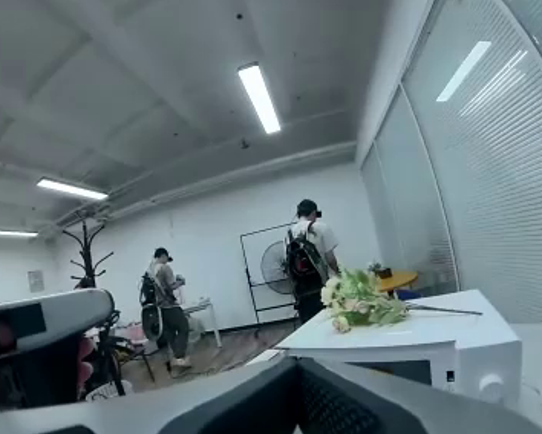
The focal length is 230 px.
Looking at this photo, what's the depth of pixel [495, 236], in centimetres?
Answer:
96.4 cm.
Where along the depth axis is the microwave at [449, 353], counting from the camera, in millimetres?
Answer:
272 mm.
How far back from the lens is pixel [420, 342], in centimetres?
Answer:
30.3 cm.
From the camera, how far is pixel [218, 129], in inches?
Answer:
174.5 in.
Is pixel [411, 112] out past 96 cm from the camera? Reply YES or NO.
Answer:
YES.
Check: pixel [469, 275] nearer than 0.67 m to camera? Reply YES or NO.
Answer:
NO.
